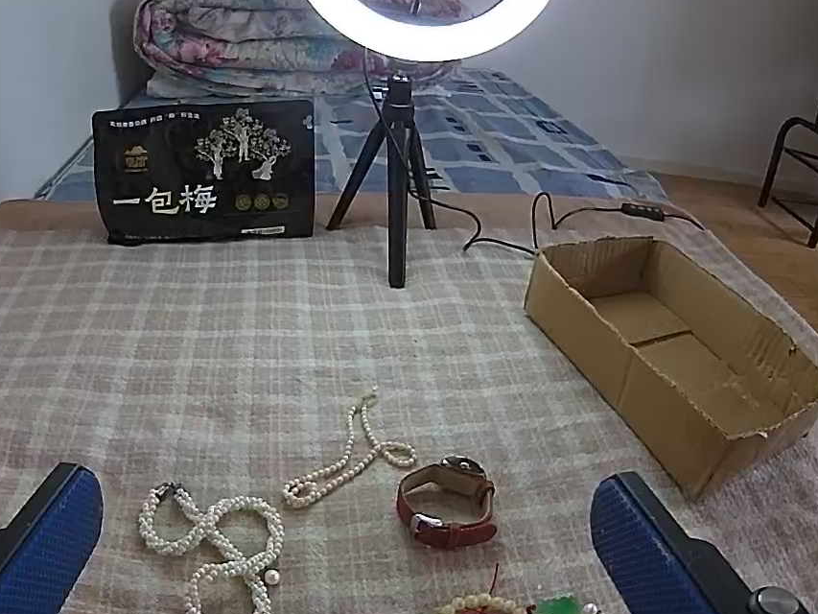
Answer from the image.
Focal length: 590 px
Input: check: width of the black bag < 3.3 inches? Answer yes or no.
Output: No.
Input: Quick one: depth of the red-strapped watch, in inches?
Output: Relative to the camera, the red-strapped watch sits at a depth of 14 inches.
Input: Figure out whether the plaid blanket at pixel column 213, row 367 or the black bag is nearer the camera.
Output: In the depth comparison of the black bag and the plaid blanket at pixel column 213, row 367, the closer one is the plaid blanket.
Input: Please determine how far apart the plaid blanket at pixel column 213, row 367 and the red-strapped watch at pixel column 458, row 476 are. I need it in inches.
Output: A straight line from the plaid blanket at pixel column 213, row 367 to the red-strapped watch at pixel column 458, row 476 would be 8 inches long.
